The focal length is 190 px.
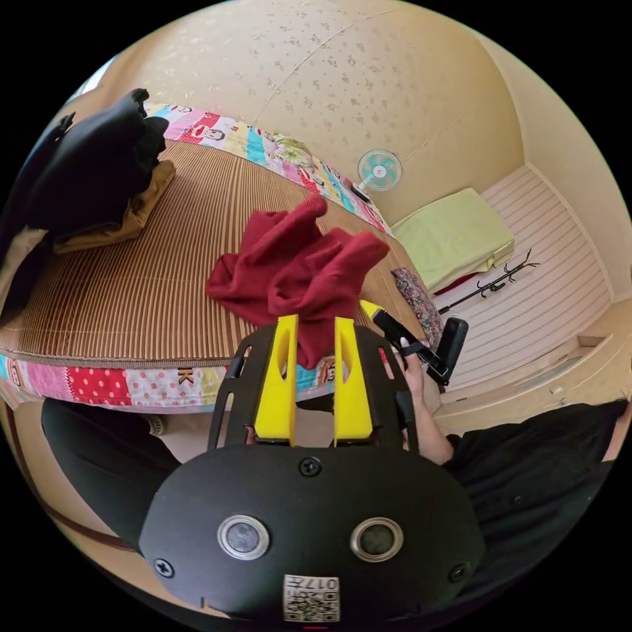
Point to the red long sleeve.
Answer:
[296,270]

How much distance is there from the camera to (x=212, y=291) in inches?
11.31

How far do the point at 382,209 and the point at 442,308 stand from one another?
1398 mm

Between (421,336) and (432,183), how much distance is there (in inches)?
75.49

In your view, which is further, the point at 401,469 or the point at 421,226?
the point at 421,226

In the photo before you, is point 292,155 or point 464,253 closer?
point 292,155

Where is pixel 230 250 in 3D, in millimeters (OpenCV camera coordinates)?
(-193, -155, 358)

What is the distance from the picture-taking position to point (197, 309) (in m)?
0.272

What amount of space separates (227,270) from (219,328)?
10.6 centimetres

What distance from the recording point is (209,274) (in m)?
0.308

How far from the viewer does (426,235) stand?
1802mm

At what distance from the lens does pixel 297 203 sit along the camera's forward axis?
630 millimetres

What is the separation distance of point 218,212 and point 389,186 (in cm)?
141.7

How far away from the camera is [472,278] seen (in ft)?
5.670

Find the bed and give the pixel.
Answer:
(131, 296)

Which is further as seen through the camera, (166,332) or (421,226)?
(421,226)

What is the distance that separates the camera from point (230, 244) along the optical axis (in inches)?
14.34

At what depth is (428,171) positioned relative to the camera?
1352 millimetres

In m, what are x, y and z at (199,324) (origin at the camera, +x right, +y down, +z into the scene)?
(-0.193, 0.003, 0.265)
